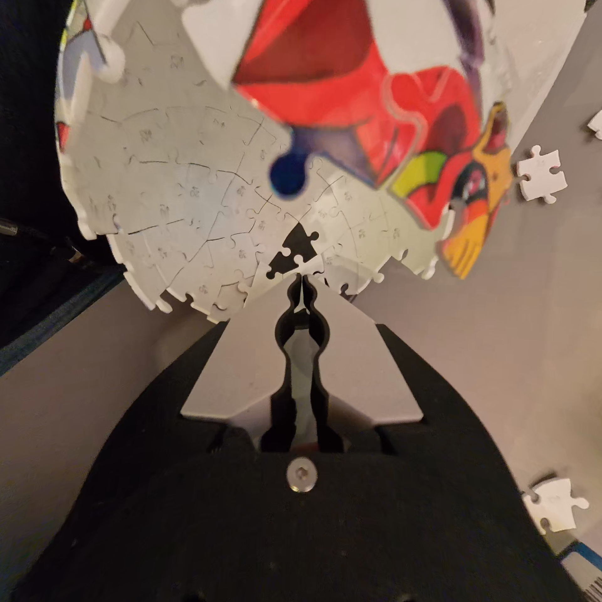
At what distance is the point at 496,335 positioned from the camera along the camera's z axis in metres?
0.15

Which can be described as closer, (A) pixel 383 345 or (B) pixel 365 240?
(A) pixel 383 345

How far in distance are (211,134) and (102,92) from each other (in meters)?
0.05

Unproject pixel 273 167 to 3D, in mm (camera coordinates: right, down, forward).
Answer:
(-14, -71, 134)

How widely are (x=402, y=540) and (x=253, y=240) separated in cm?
13.6

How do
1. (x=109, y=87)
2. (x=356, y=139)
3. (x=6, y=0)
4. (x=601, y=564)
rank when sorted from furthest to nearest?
(x=601, y=564) → (x=6, y=0) → (x=109, y=87) → (x=356, y=139)

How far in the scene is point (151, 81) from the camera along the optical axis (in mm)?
72

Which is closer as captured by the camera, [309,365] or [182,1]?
[182,1]

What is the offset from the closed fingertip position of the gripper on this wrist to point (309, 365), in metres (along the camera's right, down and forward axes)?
(0.005, 0.055, 0.004)

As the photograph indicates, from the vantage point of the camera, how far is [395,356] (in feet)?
0.27

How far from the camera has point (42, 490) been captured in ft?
0.50

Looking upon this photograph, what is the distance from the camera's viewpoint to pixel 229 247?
0.451 feet

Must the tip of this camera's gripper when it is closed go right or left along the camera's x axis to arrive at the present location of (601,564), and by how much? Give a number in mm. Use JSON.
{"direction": "right", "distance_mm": 146}

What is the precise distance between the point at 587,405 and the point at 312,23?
222mm

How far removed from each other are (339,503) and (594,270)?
0.21m

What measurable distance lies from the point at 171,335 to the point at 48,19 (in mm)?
150

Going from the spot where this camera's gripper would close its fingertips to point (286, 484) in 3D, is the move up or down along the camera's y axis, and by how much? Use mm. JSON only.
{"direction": "down", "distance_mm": 50}

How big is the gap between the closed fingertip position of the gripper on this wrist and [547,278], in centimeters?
15.3

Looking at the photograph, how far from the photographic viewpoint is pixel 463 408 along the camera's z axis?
67mm

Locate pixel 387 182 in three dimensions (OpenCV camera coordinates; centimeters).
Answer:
(1.1, -1.6, 3.3)

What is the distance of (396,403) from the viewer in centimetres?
6.8

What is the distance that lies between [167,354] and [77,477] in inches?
3.49

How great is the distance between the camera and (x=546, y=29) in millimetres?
67

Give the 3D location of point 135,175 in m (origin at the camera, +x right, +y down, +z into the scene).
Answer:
(-0.057, -0.043, 0.086)

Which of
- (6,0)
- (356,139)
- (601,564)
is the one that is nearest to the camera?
(356,139)

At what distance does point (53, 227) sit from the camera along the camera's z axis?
0.432 feet

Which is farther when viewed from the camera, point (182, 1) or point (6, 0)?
point (6, 0)
